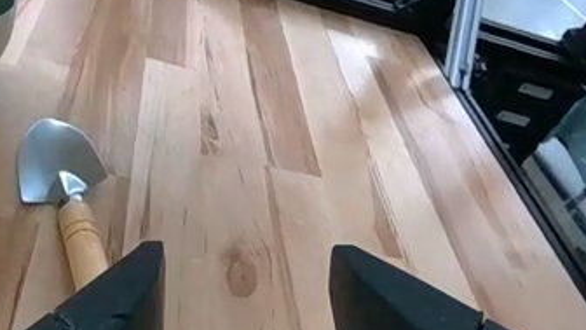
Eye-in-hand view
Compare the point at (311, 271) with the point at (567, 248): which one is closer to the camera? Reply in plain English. Of the point at (311, 271) and the point at (567, 248), the lower depth value goes to the point at (311, 271).
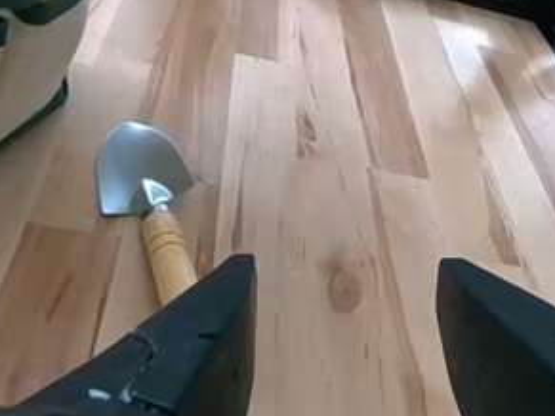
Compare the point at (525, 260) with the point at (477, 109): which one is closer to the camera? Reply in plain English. Of the point at (525, 260) and the point at (477, 109), the lower depth value goes to the point at (525, 260).
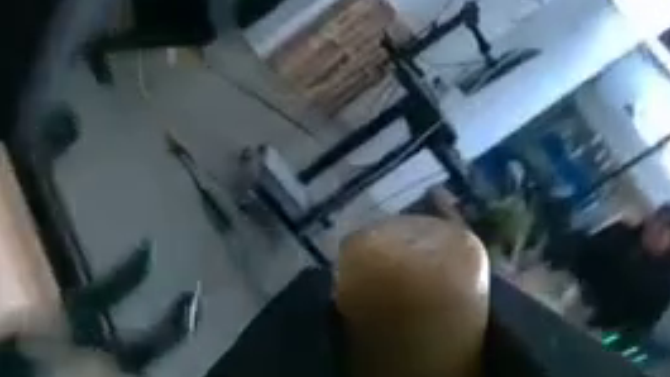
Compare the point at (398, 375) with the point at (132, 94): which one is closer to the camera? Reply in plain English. Of the point at (398, 375) and the point at (132, 94), the lower depth value goes to the point at (398, 375).
